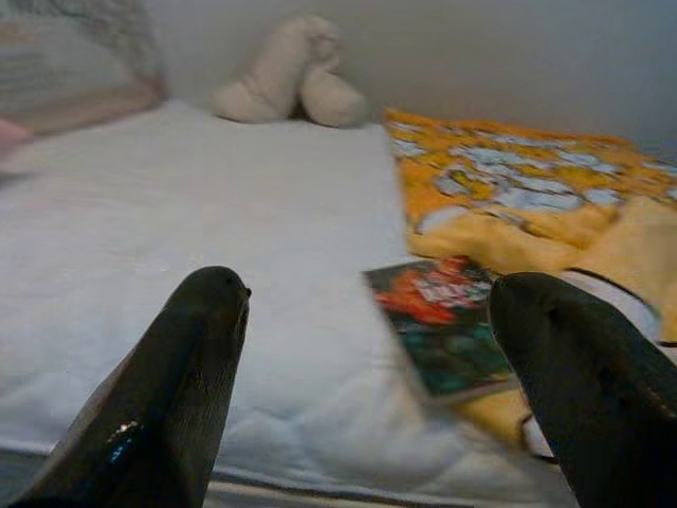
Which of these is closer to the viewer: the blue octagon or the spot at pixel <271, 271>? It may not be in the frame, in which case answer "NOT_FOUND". NOT_FOUND
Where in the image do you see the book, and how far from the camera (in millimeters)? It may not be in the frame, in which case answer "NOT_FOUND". <444, 323>, 414mm
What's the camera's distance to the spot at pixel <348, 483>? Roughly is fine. Around 348mm.
